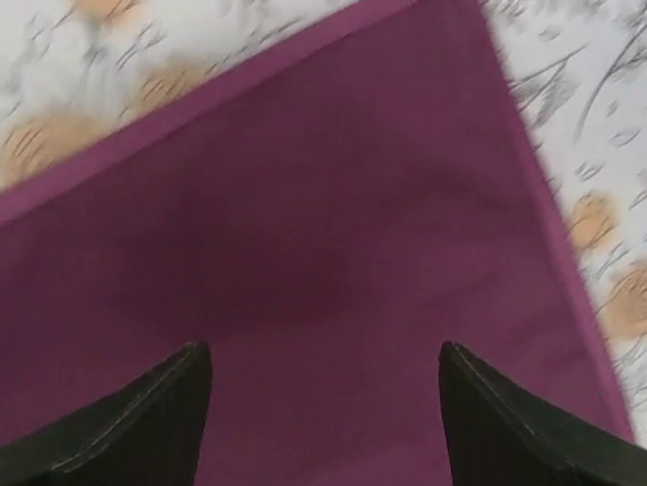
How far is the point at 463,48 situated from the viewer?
190 mm

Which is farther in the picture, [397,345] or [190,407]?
[397,345]

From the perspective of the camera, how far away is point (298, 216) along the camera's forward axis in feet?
0.64

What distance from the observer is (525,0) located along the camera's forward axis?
0.630 feet

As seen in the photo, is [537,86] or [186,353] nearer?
[186,353]

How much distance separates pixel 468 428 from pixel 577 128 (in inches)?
5.06

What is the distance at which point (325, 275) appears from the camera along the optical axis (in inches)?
7.84

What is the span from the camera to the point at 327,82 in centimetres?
18.7

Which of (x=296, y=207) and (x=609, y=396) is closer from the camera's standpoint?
(x=296, y=207)

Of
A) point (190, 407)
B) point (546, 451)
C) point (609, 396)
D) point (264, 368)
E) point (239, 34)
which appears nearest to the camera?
point (546, 451)

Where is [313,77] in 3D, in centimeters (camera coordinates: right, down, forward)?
(-0.3, -5.0, 18.6)

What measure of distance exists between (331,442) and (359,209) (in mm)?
84

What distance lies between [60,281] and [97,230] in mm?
20

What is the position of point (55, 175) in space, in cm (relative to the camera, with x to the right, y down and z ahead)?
(-8.0, -2.0, 18.1)

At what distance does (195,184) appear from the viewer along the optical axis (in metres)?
0.19

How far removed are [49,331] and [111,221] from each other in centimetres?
4.1

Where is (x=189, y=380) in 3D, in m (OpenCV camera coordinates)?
(-0.028, 0.029, 0.125)

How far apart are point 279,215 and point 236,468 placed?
92mm

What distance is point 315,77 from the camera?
0.609 feet

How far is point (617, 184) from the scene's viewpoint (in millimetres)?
210

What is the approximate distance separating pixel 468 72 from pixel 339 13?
44 mm

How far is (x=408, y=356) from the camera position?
0.21 m

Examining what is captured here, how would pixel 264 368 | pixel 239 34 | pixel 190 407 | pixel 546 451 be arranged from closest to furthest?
pixel 546 451
pixel 190 407
pixel 239 34
pixel 264 368
